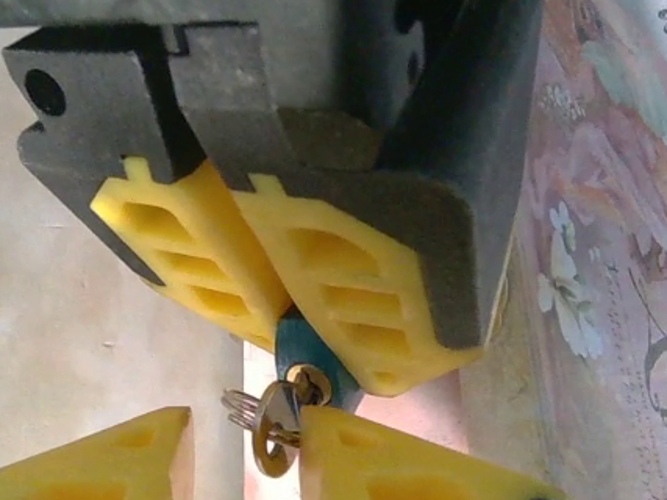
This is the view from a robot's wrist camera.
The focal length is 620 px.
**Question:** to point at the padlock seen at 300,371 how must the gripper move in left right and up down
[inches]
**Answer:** 0.3 inches right / 0.3 inches up.

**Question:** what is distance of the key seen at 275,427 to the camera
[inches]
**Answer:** ~3.7 inches.

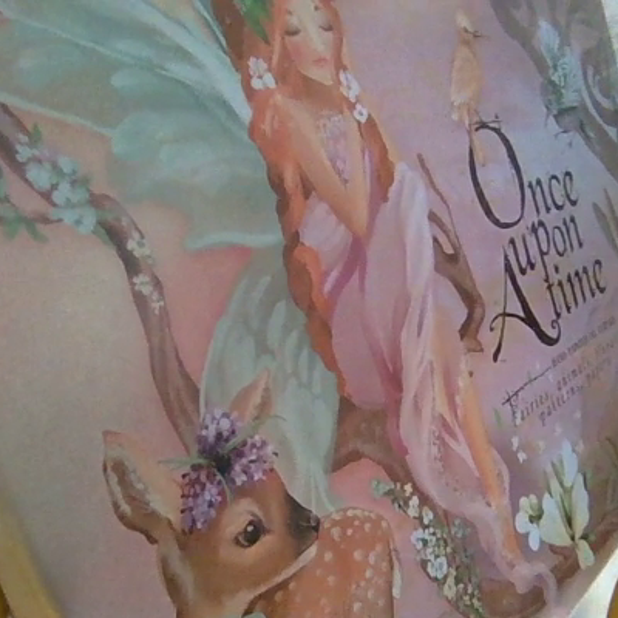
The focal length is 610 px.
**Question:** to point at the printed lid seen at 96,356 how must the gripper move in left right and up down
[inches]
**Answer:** 1.0 inches left / 1.6 inches up.

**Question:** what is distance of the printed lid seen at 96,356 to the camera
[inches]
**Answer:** ~3.0 inches.

